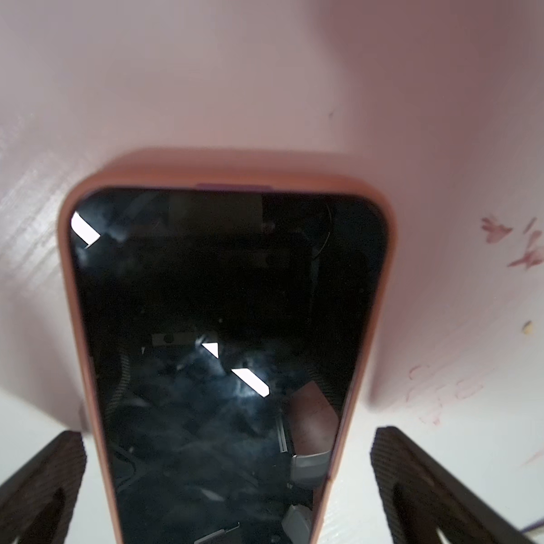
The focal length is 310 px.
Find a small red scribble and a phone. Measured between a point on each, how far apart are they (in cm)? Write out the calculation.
Small red scribble: pixel (493, 227), depth ≈ 8.0 cm
Phone: pixel (224, 274), depth ≈ 7.8 cm
Difference in the image plane ≈ 7.1 cm
Depth difference = 8.0 - 7.8 = 0.2 cm
Distance = √(difference in the image plane² + depth difference²) = √(7.1² + 0.2²) = 7.1 cm
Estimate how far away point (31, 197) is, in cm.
6.9
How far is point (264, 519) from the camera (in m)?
0.12
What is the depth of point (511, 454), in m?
0.12
